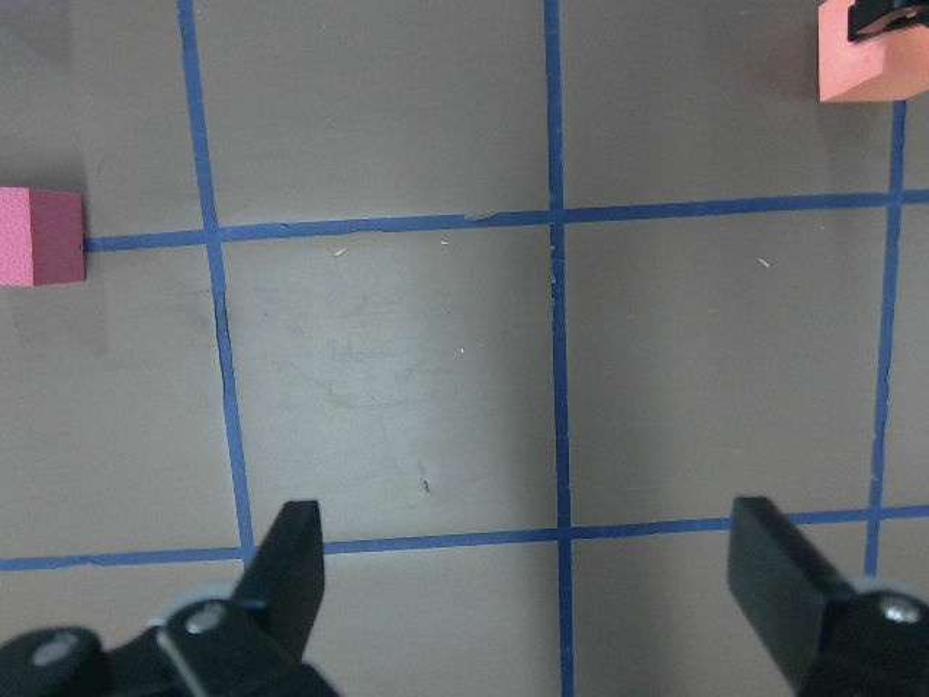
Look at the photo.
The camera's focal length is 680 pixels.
**Question:** Calculate the end-effector-frame translation, excluding approach, that aligns the gripper with the orange block at pixel column 881, row 68. No need to be exact. Tell me briefly.
**Answer:** The offset is 221 millimetres right and 149 millimetres up.

**Question:** How much more forward travel do the fingers need to be level with the orange block at pixel column 881, row 68? No need to be exact. Tell me briefly.
**Answer:** Roughly 280 millimetres ahead of the tips.

